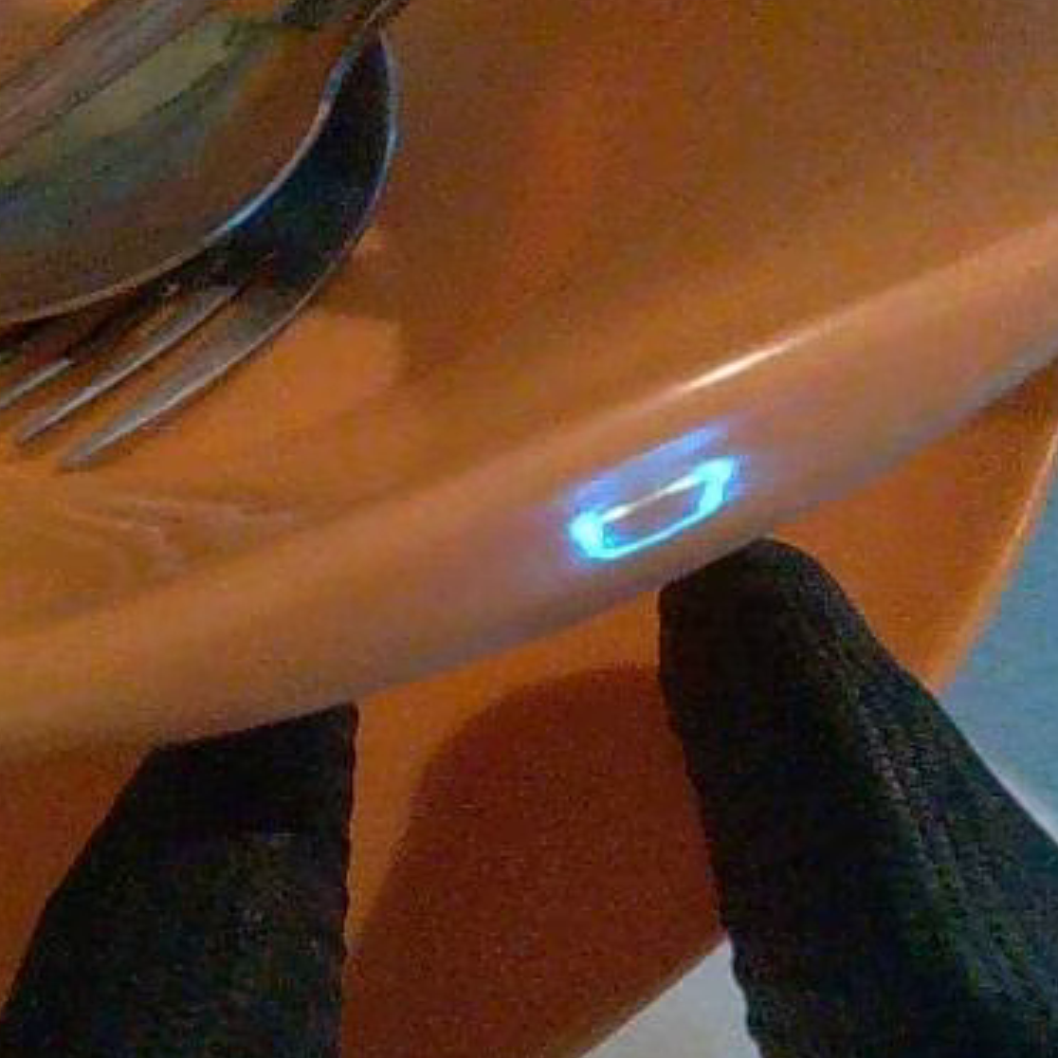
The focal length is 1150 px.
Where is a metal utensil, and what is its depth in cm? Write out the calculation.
Pixel: (234, 297)
Edge pixels: (18, 430), (393, 133)
Apparent size = sqrt((393 - 18)^2 + (430 - 133)^2) = 478 px
Actual size: about 4.9 cm
Distance = focal length * actual size / apparent size = 1150 * 4.9 / 478 = 11.8 cm
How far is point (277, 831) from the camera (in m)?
0.073
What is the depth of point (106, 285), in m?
0.117
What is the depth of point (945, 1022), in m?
0.058
